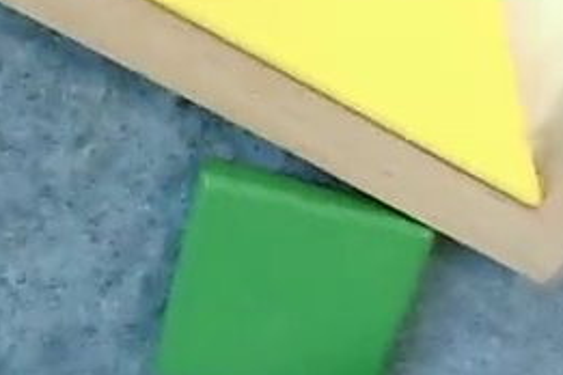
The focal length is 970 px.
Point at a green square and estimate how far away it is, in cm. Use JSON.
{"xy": [294, 283], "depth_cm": 14.1}
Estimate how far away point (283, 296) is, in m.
0.14
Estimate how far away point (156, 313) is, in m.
0.15
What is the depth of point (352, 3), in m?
0.12
